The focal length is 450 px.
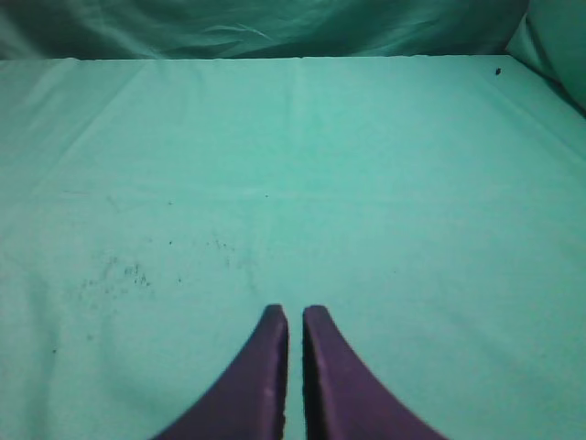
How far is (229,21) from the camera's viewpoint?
0.686 metres

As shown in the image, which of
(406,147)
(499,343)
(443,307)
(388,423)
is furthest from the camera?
(406,147)

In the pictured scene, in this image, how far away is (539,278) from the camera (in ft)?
1.023

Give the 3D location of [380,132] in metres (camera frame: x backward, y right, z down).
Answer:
(-0.485, 0.092, -0.077)

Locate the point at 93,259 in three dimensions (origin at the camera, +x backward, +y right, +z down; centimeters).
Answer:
(-34.6, -15.4, 4.3)

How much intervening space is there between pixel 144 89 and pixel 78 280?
1.152ft

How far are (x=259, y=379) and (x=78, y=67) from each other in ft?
2.377

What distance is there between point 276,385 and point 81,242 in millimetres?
329

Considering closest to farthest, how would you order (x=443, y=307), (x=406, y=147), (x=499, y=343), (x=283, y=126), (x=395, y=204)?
1. (x=499, y=343)
2. (x=443, y=307)
3. (x=395, y=204)
4. (x=406, y=147)
5. (x=283, y=126)

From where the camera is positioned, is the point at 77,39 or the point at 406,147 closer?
the point at 406,147

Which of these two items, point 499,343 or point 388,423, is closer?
point 388,423

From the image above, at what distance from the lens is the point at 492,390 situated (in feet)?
0.816

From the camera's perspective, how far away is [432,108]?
52.2 centimetres

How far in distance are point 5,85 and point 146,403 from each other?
0.580 meters

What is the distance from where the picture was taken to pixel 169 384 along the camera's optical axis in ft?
0.854

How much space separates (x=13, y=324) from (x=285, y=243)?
193 millimetres

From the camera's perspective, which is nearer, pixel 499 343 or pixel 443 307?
pixel 499 343

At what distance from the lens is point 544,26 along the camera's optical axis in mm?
572

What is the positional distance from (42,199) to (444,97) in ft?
1.472

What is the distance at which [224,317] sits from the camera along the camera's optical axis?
0.973ft

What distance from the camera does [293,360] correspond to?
26.8 centimetres

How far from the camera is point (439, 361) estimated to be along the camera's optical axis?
26.5cm

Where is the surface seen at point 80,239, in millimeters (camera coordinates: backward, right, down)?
(-366, -174, 29)
